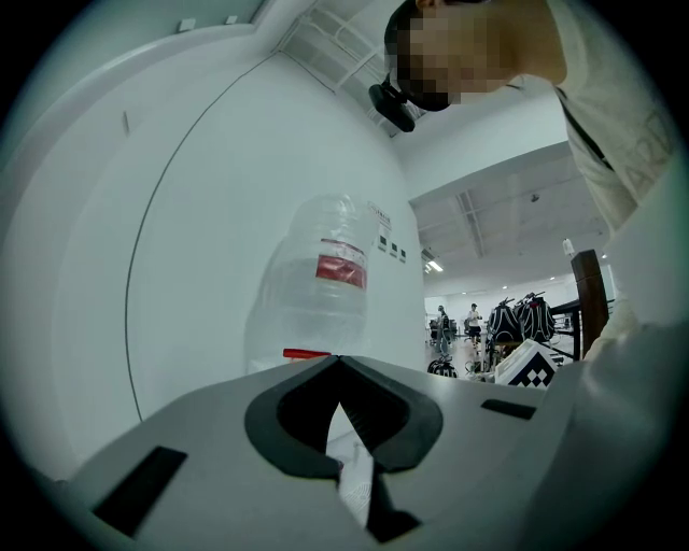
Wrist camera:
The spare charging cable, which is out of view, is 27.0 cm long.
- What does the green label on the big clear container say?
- The label on the clear container is red, not green, and its text isn't readable.
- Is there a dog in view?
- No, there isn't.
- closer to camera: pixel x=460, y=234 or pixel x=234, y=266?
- Pixel x=234, y=266
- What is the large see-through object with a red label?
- It's a large clear plastic water bottle.
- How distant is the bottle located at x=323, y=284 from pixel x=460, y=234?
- 4996 mm
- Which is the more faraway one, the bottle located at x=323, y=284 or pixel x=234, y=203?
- Pixel x=234, y=203
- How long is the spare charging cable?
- 27.0 cm
